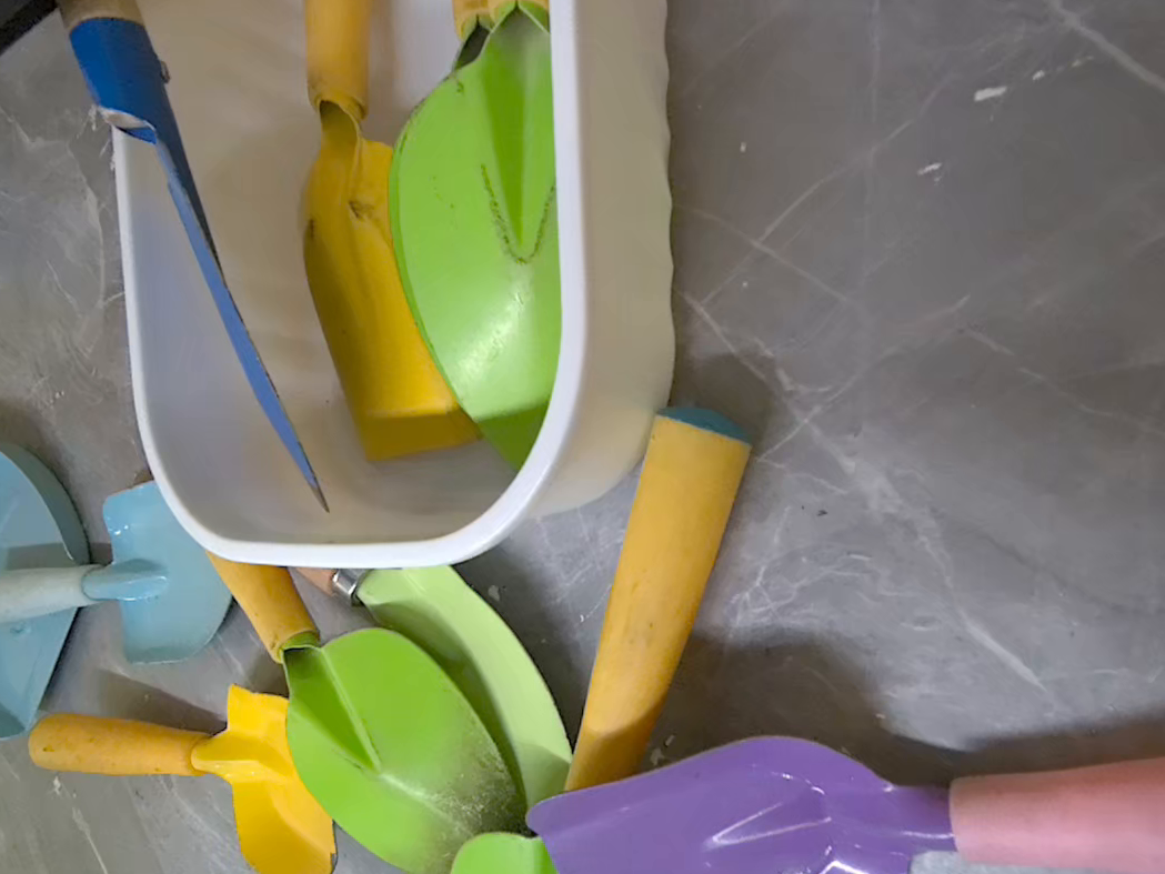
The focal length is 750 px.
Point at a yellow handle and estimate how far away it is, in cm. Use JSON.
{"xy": [696, 445], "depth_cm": 18.2}
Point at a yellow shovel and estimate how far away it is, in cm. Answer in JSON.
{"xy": [408, 418], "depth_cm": 24.3}
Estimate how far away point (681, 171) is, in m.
0.204
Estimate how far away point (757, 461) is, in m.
0.199
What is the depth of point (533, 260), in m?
0.197
